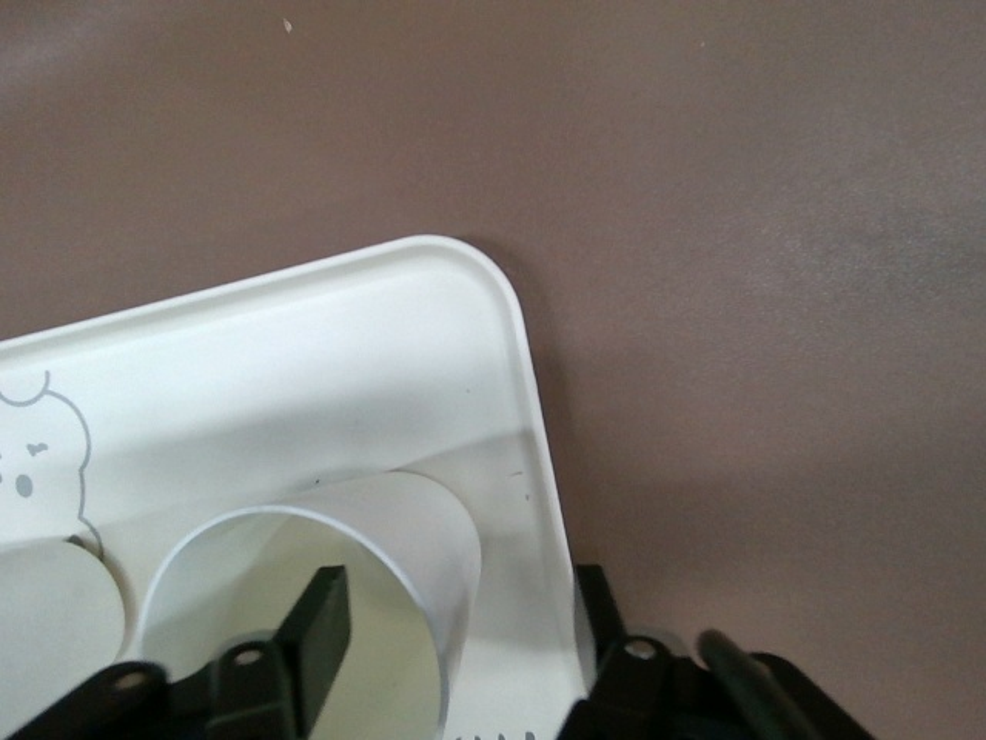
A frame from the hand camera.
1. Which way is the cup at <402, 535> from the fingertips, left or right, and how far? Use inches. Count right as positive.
-0.5
